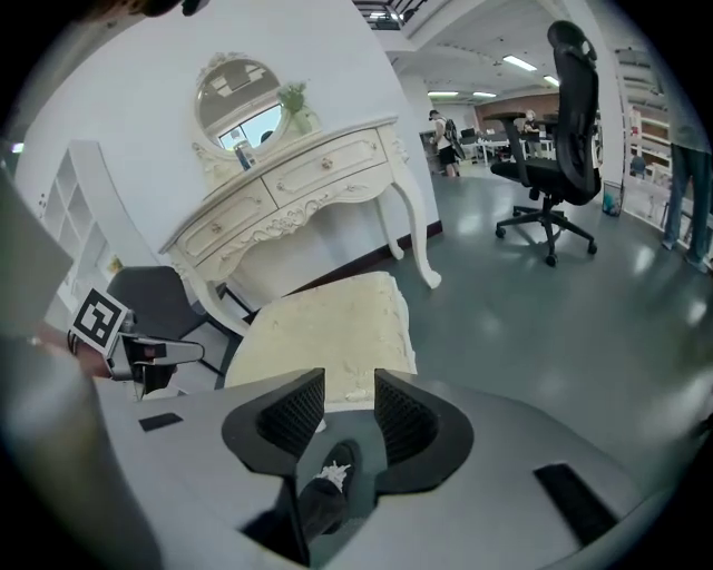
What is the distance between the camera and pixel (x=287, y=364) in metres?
0.247
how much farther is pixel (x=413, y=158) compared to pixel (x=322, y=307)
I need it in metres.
0.541
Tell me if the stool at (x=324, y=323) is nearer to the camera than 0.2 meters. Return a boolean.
False
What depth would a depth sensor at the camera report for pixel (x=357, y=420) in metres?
0.500
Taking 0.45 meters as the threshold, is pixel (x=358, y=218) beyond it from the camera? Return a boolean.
True
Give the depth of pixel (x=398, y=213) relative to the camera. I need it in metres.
1.019
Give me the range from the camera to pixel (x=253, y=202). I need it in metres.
0.451
